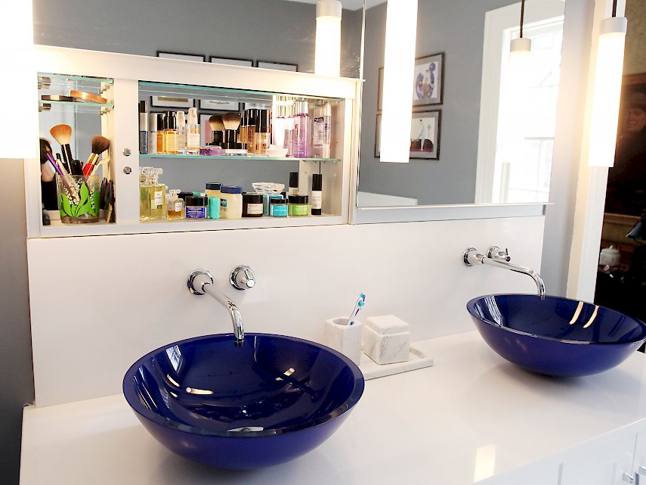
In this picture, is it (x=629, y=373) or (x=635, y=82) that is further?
(x=635, y=82)

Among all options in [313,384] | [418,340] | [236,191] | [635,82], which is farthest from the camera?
[635,82]

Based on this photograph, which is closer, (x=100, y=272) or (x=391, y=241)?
(x=100, y=272)

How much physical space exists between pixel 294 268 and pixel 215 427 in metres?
0.50

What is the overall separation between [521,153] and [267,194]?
3.07 feet

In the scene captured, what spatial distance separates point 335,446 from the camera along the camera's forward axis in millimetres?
1091

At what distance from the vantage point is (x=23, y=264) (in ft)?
3.89

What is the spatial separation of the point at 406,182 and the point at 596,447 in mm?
832

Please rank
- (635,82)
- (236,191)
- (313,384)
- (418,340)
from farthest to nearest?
(635,82) → (418,340) → (236,191) → (313,384)

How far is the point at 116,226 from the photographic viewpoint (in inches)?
48.9

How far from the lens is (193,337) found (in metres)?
1.26

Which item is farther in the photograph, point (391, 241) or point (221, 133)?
point (391, 241)

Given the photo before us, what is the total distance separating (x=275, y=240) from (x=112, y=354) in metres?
0.48

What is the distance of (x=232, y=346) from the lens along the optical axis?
1240mm

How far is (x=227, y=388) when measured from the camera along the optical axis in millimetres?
1212

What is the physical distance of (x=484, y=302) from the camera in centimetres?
165

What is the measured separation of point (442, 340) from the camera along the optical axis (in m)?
1.74

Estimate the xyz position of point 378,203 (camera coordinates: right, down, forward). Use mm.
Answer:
(159, -111, 1589)

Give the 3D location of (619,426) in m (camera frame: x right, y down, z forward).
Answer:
(0.65, 0.40, 1.21)

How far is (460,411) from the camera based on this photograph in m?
1.25

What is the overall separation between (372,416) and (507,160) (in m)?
1.05

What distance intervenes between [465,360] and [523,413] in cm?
32

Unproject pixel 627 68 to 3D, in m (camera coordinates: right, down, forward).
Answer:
(2.08, -1.19, 3.77)
